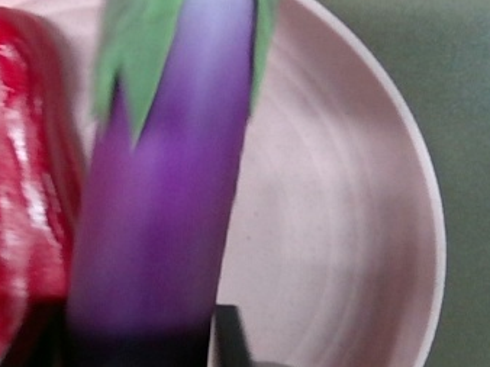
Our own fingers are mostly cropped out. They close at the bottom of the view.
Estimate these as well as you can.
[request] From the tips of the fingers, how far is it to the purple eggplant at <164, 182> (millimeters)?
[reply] 72 millimeters
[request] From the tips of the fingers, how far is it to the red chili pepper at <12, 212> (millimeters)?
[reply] 55 millimeters
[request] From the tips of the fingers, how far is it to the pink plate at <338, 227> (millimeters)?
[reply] 75 millimeters
